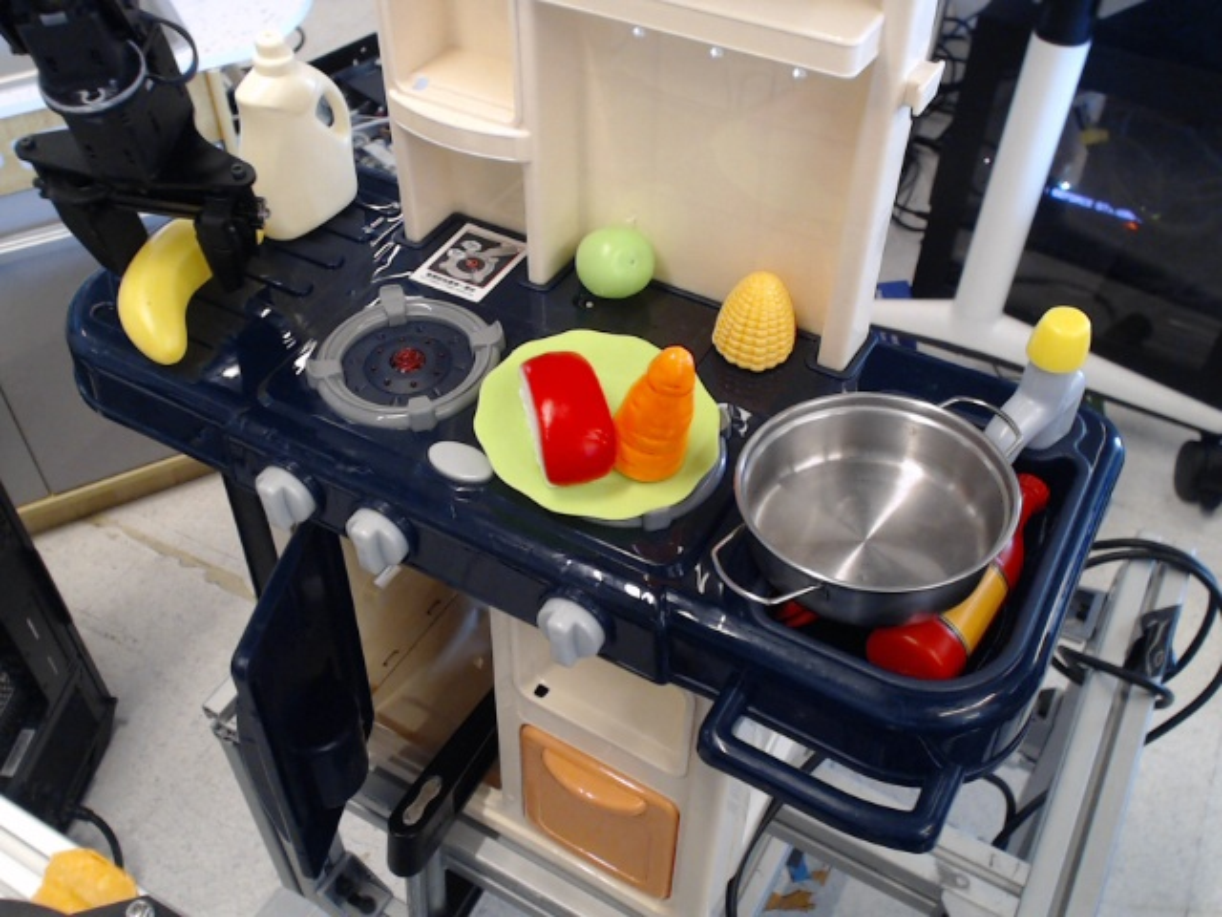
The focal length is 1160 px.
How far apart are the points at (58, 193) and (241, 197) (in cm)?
8.0
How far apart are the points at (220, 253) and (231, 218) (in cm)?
1.9
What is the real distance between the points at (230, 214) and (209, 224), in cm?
0.9
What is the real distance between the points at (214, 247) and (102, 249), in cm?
6.0
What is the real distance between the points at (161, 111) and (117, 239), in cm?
8.4
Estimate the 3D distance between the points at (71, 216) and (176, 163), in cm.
5.8
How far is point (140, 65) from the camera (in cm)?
44.2
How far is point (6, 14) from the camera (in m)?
0.414
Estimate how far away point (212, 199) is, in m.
0.482
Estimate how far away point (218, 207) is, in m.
0.484
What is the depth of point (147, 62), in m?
0.451
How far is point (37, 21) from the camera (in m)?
0.405
